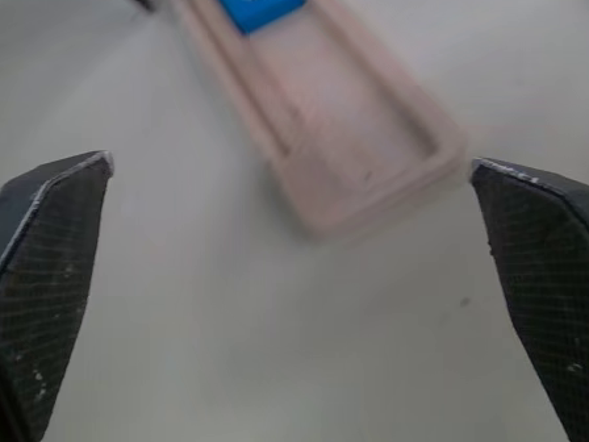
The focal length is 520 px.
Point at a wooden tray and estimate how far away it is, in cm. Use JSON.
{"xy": [350, 136], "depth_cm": 18.1}
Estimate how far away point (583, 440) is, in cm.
6.7
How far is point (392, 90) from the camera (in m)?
0.19
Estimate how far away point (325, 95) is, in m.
0.19
